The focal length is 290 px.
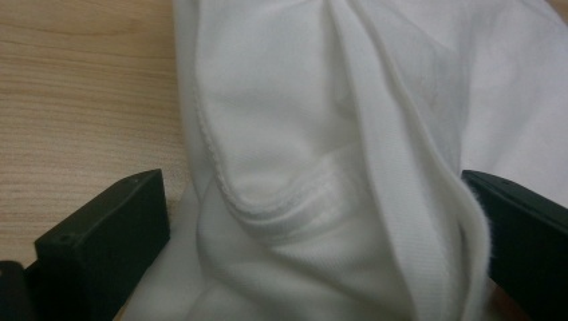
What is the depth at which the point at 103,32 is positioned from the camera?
12.2cm

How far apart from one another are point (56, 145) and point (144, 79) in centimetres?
3.9

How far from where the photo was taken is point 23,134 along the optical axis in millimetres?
99

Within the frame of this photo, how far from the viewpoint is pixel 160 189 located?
78 millimetres

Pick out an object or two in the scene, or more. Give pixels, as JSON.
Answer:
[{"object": "cloth", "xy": [322, 166]}]

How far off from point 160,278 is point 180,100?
67 millimetres

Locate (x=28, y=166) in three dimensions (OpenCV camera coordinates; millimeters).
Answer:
(-84, 2, 96)

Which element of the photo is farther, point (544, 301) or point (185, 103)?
point (185, 103)

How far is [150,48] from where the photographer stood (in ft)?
0.405

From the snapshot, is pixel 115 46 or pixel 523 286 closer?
pixel 523 286

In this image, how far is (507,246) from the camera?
0.069 meters

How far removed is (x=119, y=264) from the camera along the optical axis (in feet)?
0.211

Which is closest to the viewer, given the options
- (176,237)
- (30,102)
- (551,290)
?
(551,290)

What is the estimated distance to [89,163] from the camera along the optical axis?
3.94 inches

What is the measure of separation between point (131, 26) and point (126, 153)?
6.1 centimetres

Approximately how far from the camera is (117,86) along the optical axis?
114 millimetres

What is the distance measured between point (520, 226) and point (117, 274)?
91 mm

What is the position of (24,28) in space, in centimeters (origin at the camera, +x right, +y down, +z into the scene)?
(-10.2, -5.2, 11.5)
